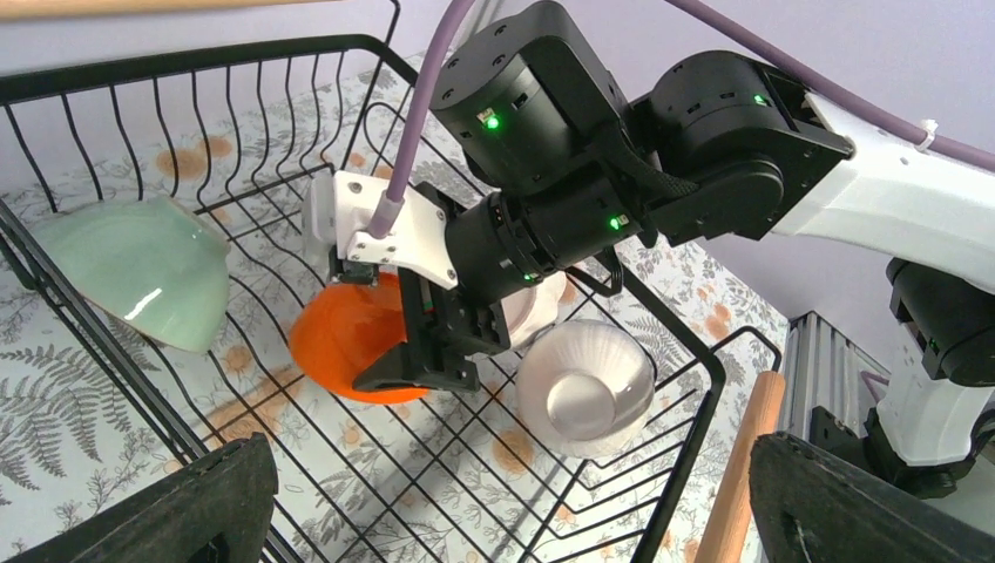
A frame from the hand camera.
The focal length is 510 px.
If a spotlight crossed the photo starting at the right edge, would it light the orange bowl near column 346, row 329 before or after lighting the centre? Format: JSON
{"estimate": "after"}

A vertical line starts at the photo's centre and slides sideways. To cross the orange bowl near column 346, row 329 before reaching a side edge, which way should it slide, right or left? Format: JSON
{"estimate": "left"}

